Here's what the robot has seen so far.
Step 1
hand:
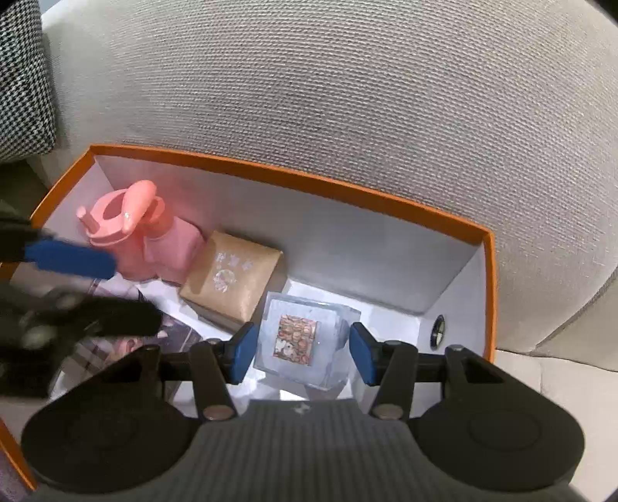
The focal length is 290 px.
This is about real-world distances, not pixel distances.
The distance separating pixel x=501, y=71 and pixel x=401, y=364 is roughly 13 cm.
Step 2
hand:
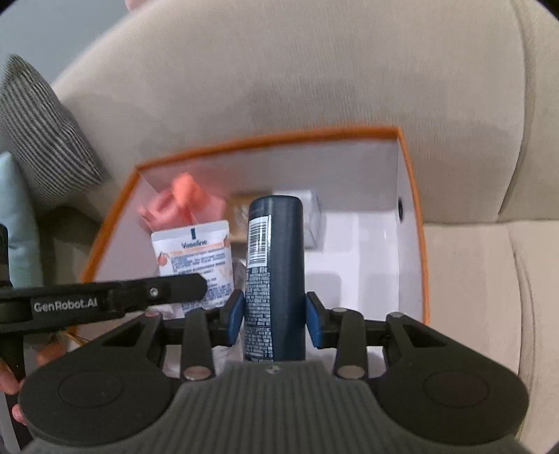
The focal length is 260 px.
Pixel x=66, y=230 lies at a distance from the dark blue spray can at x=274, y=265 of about 56 cm.
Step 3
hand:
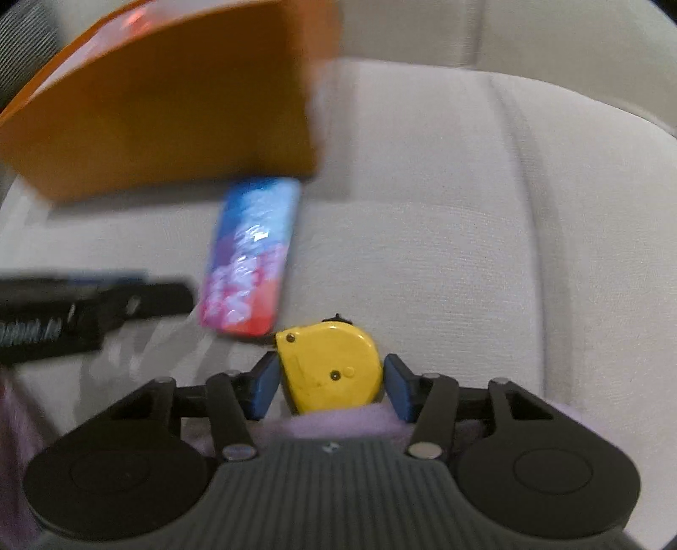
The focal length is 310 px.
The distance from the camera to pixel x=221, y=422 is 7 cm.
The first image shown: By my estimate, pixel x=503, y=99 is 9 cm from the camera.
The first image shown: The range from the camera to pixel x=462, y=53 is 9 cm.
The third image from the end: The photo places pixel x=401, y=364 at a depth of 8 cm.
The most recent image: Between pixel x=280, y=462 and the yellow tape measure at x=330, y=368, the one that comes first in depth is pixel x=280, y=462.
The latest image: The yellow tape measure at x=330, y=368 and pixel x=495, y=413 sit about 7 cm from each other.
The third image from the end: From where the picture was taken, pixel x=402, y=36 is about 10 cm away.
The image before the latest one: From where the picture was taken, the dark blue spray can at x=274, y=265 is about 12 cm away.
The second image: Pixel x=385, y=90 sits 16 cm from the camera.
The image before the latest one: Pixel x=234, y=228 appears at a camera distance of 28 cm.
